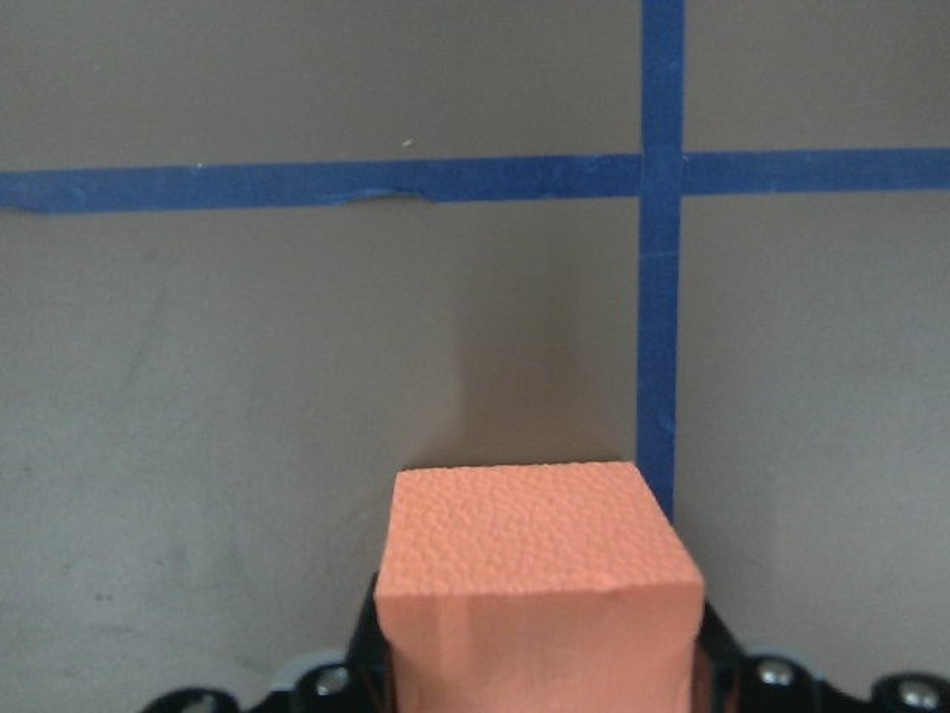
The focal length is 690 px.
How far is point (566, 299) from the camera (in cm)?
16.9
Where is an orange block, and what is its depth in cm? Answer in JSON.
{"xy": [539, 587], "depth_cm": 12.1}
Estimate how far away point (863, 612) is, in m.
0.189
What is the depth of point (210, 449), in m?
0.173
